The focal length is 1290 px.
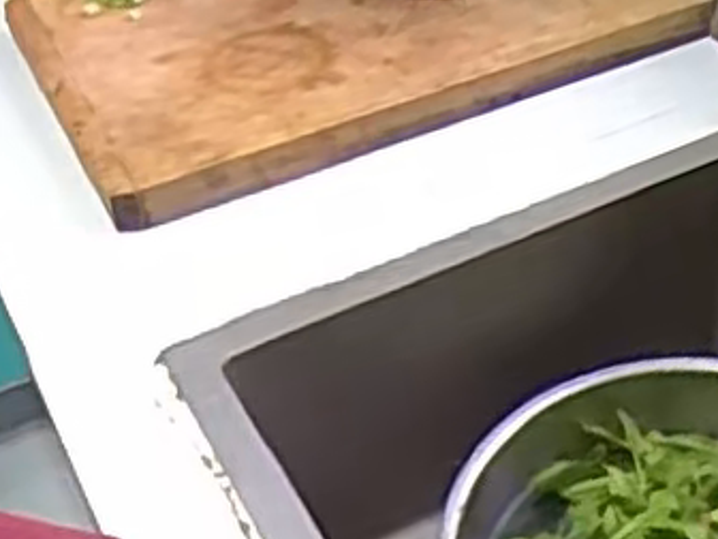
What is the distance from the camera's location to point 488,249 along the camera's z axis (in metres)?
0.768

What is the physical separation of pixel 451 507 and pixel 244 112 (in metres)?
0.280

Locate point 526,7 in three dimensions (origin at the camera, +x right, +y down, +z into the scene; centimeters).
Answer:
(12.0, -18.8, 91.4)

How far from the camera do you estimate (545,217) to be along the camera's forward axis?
30.52 inches

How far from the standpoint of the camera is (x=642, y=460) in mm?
803

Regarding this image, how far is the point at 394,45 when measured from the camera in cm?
87.9

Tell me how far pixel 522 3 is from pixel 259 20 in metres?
0.189

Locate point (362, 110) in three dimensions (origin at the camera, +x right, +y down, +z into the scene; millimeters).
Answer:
(2, -103, 835)

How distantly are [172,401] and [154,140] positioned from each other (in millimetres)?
203

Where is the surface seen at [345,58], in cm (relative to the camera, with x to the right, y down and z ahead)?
(-0.9, -14.2, 87.2)

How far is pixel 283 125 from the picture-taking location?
0.814 meters

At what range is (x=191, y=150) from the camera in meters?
0.811

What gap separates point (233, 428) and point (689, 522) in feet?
0.838

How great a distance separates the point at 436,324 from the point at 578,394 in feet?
0.367

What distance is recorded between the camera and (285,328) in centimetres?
72.0

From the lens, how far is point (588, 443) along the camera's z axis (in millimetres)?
807

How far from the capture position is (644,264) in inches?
31.39

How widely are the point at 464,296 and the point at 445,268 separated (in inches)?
0.83
